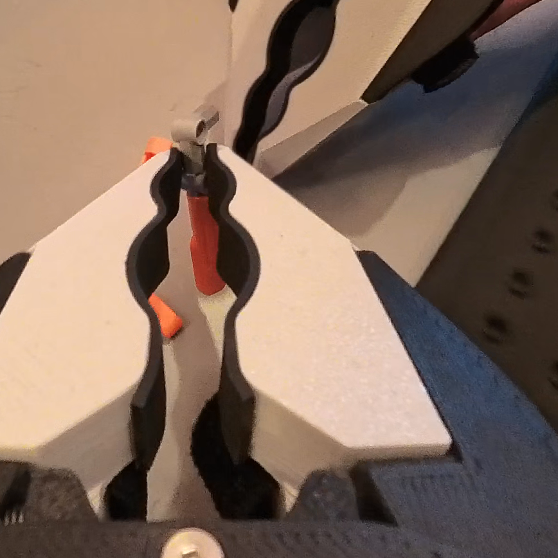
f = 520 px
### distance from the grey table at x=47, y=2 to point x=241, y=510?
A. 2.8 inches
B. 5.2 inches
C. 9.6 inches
C

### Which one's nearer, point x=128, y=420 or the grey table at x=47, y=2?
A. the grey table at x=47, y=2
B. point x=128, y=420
B

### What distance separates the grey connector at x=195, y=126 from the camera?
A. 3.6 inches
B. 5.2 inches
B

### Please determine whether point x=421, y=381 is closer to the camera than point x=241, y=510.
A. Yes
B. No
A

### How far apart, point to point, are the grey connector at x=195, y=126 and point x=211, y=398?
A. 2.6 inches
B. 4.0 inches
B

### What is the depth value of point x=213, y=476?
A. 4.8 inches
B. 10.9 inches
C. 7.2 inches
C

